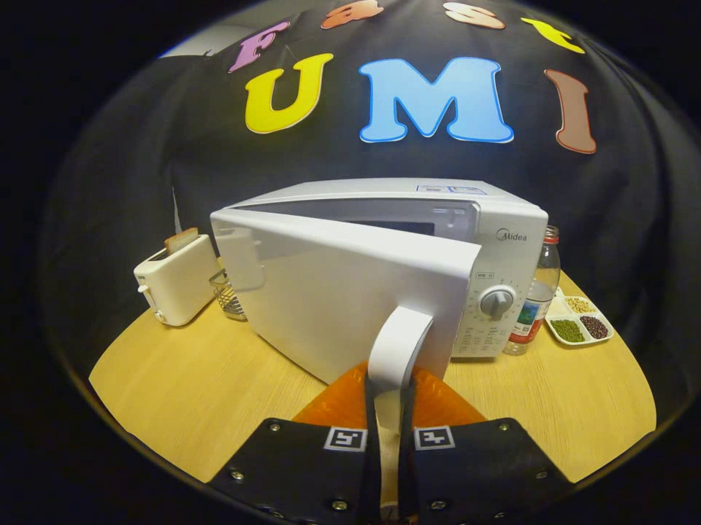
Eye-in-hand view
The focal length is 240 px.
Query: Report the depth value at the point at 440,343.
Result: 0.120m.
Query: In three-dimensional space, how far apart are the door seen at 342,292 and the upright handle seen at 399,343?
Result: 0.055m.
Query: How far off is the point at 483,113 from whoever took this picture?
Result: 0.375m.
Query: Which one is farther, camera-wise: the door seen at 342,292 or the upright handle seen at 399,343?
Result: The door.
